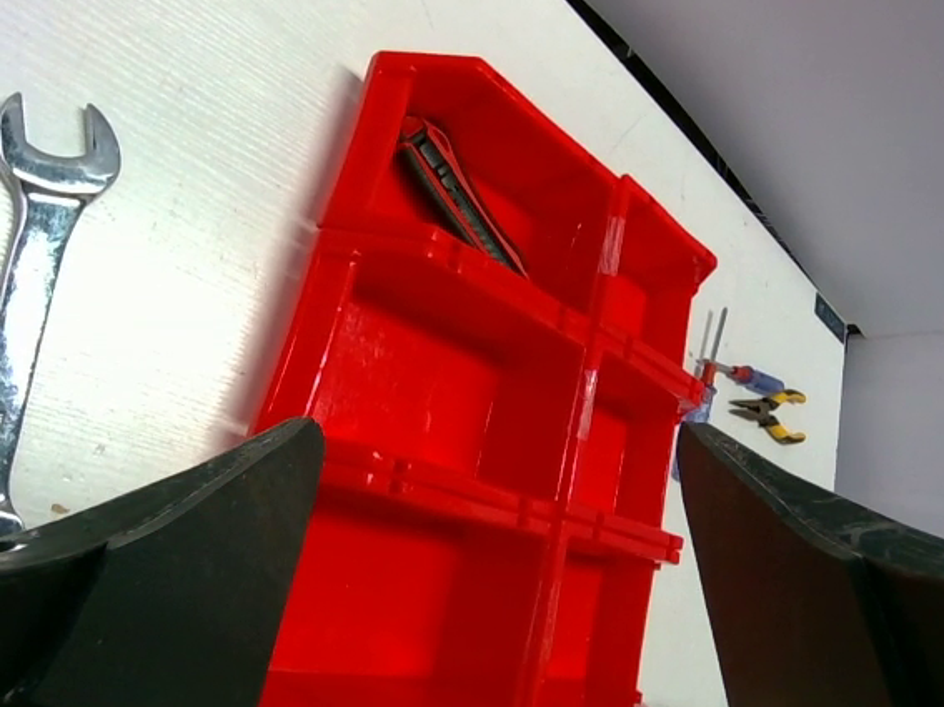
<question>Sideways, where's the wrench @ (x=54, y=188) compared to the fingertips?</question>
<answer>20.7 cm left.</answer>
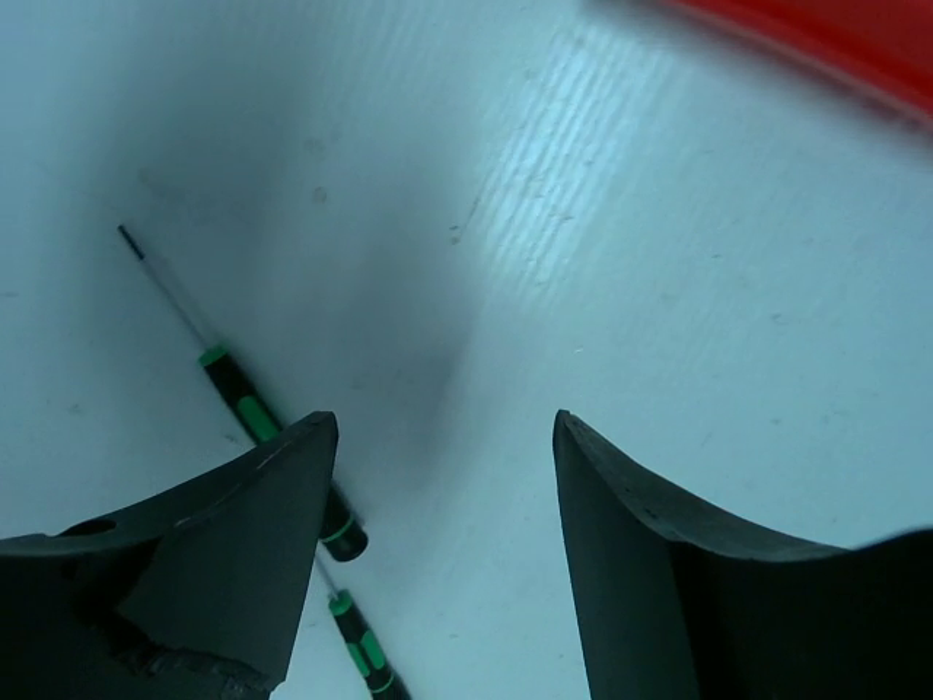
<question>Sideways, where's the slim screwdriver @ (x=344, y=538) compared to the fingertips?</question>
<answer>4.4 cm left.</answer>
